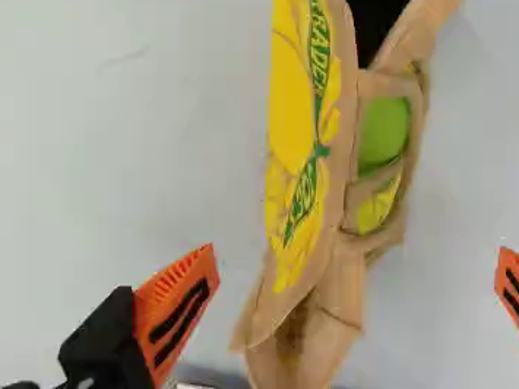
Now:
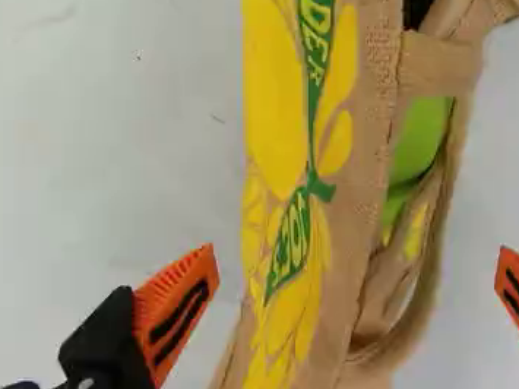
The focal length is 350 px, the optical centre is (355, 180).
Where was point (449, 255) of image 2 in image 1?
[418, 228]
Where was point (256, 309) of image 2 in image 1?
[277, 253]
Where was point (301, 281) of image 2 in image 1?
[311, 214]
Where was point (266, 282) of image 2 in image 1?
[285, 232]
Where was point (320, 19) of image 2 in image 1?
[322, 61]
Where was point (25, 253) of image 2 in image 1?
[90, 233]
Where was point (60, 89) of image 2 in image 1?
[129, 107]
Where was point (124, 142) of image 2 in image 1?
[174, 145]
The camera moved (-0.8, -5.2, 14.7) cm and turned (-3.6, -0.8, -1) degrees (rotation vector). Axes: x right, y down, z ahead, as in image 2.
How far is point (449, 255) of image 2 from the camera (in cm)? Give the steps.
In image 1: (418, 228)
Lens distortion: small
Without the rotation = (418, 228) rotated by (3.6, 0.8, 1) degrees = (422, 207)
Disparity in y = 207 - 255 = -48 px
Pixels from centre = 207 - 180 = 27 px
Depth = (focal length * move down - pixels from centre * move ahead) / disparity = (350 * (-5.2) - 27 * 14.7) / (-48) = (-1820 - 396.9) / (-48) = -2216.9 / (-48) = 46.2 cm
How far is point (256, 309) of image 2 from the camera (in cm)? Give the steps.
In image 1: (277, 253)
Lens distortion: small
Without the rotation = (277, 253) rotated by (3.6, 0.8, 1) degrees = (282, 229)
Disparity in y = 229 - 309 = -80 px
Pixels from centre = 229 - 180 = 49 px
Depth = (focal length * move down - pixels from centre * move ahead) / disparity = (350 * (-5.2) - 49 * 14.7) / (-80) = (-1820 - 720.3) / (-80) = -2540.3 / (-80) = 31.8 cm
